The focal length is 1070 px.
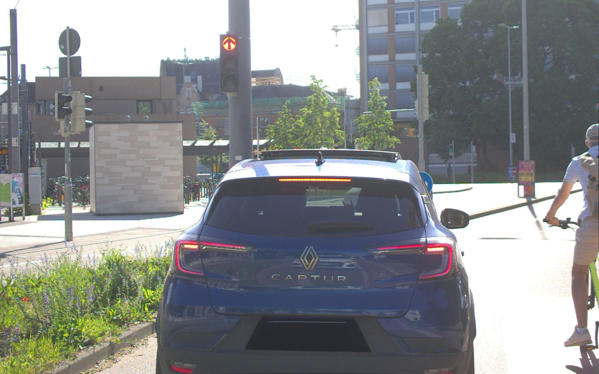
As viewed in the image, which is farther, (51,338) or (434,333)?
(51,338)

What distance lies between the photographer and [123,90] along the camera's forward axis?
7026 cm

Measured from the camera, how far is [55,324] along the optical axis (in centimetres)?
900

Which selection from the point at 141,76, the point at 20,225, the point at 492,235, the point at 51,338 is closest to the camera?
the point at 51,338

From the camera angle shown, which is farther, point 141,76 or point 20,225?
point 141,76

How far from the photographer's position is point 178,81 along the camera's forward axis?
7103 cm

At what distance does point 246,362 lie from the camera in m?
5.49

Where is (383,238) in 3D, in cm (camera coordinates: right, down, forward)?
(44, 28, 553)

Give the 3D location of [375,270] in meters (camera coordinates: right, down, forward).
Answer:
(0.40, 0.45, 5.55)

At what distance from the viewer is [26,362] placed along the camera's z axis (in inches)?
280

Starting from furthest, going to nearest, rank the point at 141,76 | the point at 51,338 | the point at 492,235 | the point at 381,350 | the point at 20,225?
1. the point at 141,76
2. the point at 20,225
3. the point at 492,235
4. the point at 51,338
5. the point at 381,350

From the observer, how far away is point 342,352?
18.1 feet

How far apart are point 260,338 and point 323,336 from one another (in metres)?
0.39

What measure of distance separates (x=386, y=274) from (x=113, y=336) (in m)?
3.71

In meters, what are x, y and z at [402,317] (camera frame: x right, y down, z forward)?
(0.54, 0.68, 5.49)

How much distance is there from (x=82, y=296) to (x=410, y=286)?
462cm

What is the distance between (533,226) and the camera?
79.4ft

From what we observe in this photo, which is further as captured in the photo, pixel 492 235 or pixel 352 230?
pixel 492 235

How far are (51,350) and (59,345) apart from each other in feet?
0.56

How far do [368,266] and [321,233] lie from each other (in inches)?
11.6

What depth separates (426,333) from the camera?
550 centimetres

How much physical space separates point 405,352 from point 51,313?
4802 mm

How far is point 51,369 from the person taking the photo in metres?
7.19
